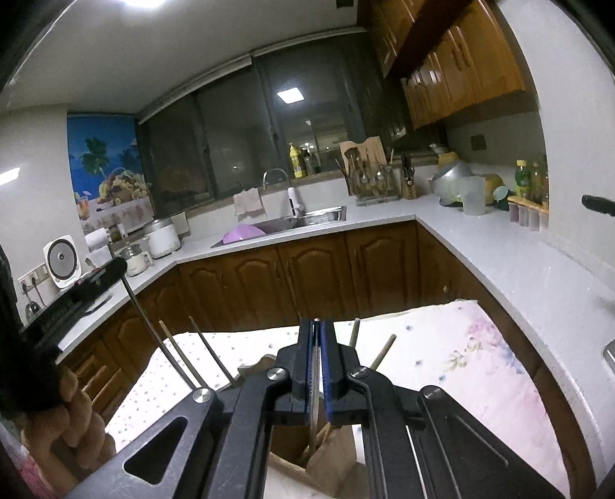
**Question:** In this picture, how far from the camera is the surface at column 174, row 267?
**Answer:** ~136.7 cm.

**Question:** Find the depth of the brown holder located at column 336, row 460. (Use "unknown" if it's out of view.)
**Answer:** ~15.8 cm.

**Question:** Which sits further from the lens, the surface at column 480, row 414 or the surface at column 459, row 324?
**Answer:** The surface at column 459, row 324.

